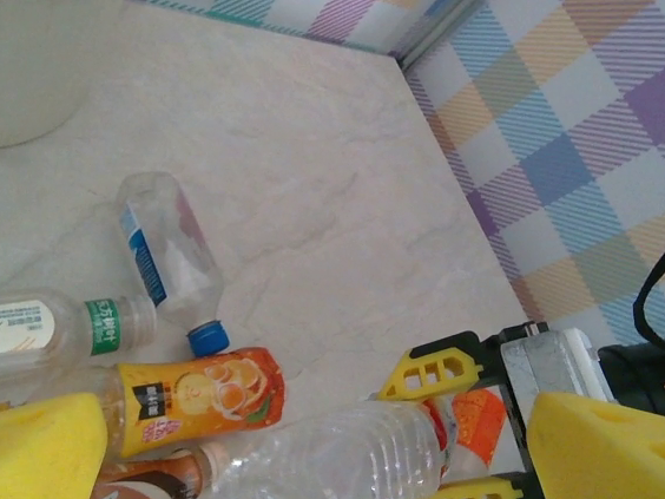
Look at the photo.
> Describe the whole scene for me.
Several plastic bottles lie on a pale, marble-look surface next to walls or panels with a colourful plaid pattern. Yellow and black gripper parts reach in from the lower part of the view, and a pale rounded object sits in the upper left corner.
> Would you say the green-label bottle at x=48, y=329 or the spot at pixel x=578, y=224 is farther from the camera?
spot at pixel x=578, y=224
> What's the depth of the spot at pixel x=53, y=401 in this frame? Use cm. Leave out the unit.
8.3
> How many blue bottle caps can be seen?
There is one blue bottle cap.
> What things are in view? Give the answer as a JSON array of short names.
["clear bottle with a blue cap", "clear bottle with a green neck label", "bottle with an orange fruit label", "bottle with a brown label", "clear ribbed bottle", "yellow and black gripper parts", "pale rounded object", "marble-look surface", "plaid-patterned wall"]
> What's the z-distance of the spot at pixel x=638, y=39 from the camera? Use cm. Leave out the unit.
65.8
> Which is nearer in depth, the spot at pixel x=158, y=188 or the spot at x=195, y=399?
spot at x=195, y=399
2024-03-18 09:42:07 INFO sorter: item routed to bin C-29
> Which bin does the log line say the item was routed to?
The item was routed to bin C-29.
